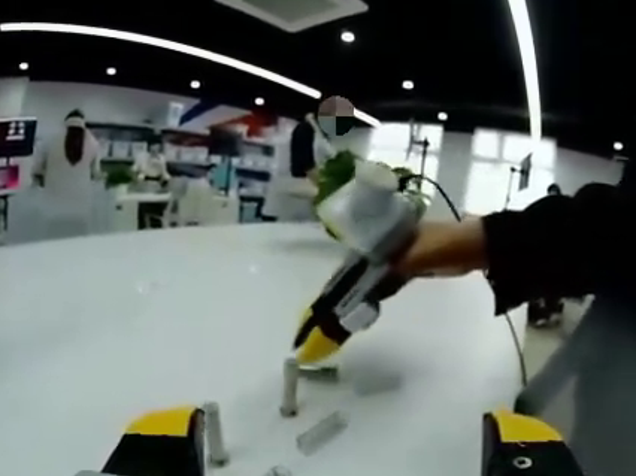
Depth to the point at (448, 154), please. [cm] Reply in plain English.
Relative to the camera, the point at (448, 154) sits at a depth of 443.6 centimetres.
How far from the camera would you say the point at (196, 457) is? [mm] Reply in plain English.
The range from the camera to the point at (196, 457) is 72 millimetres.
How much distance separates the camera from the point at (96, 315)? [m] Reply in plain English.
Seen from the camera, the point at (96, 315) lies at a depth of 0.382 metres.
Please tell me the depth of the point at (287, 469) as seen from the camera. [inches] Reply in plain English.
From where the picture was taken, the point at (287, 469) is about 7.4 inches away.
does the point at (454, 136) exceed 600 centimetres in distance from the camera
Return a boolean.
false
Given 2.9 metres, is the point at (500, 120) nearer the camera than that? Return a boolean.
false
